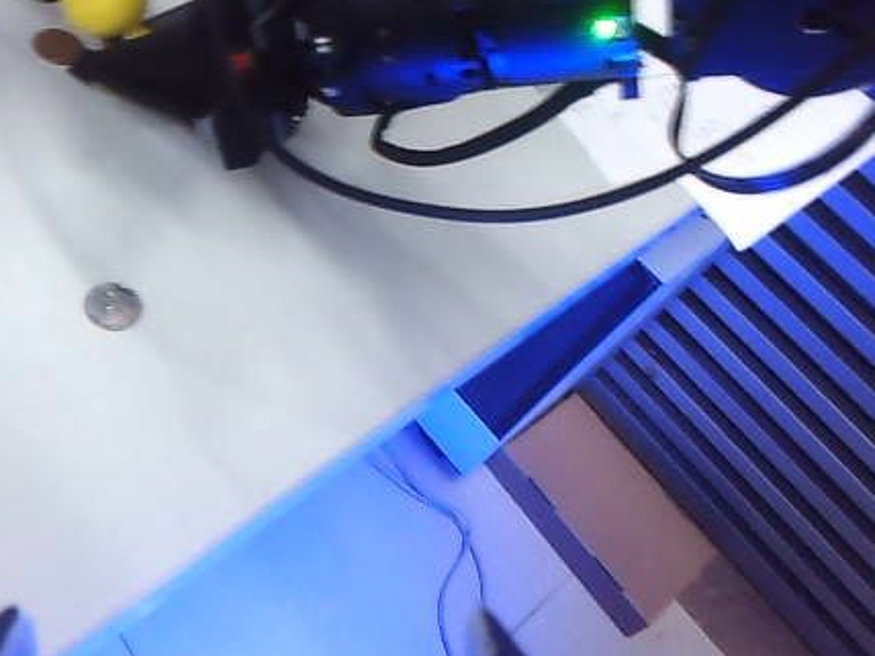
is the grey coin at pixel (x=111, y=303) left of the jaws
yes
What is the forward (approach-axis) distance from the jaw tips to the grey coin at pixel (x=111, y=303) in cm?
about 20.2 cm
